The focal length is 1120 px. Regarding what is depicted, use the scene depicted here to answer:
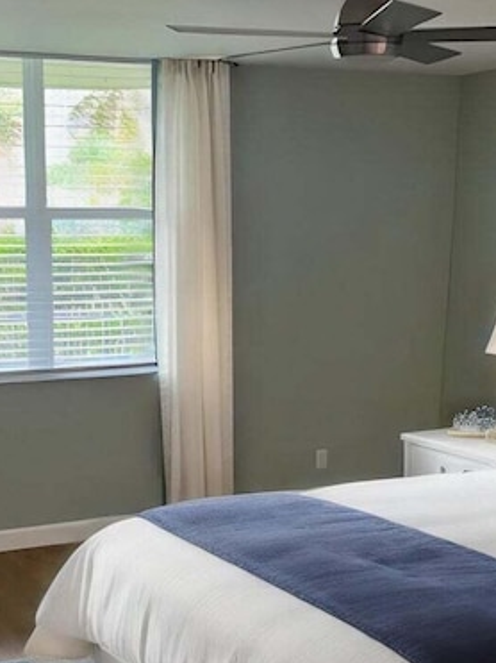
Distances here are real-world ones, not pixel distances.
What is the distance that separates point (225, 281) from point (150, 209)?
1.71 feet

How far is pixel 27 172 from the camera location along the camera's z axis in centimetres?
544

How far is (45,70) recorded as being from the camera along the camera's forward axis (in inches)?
215

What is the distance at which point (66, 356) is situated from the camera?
5634mm

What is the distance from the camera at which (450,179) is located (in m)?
6.58

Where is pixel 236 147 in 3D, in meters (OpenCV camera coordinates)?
(-0.07, -0.92, 5.94)

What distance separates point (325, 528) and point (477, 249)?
3.15 m

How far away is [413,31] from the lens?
12.3 ft

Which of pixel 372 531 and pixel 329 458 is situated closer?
pixel 372 531

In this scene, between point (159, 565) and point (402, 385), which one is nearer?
point (159, 565)

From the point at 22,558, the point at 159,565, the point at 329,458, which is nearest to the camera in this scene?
the point at 159,565

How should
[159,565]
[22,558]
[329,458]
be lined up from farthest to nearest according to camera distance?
[329,458] > [22,558] > [159,565]

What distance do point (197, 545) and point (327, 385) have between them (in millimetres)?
2937

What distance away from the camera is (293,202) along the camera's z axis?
614 cm

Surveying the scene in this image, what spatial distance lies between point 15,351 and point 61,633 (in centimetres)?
199

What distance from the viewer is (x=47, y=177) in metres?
5.49

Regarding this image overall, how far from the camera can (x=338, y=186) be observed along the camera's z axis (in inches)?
246

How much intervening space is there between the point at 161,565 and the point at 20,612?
1502 mm

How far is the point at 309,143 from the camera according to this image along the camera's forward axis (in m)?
6.15

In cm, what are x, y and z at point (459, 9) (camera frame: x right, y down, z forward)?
(78, -119, 453)

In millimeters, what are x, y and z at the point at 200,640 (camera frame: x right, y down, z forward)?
(-126, 846, 3016)

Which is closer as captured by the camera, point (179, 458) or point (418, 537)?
point (418, 537)

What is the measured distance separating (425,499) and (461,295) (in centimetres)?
264
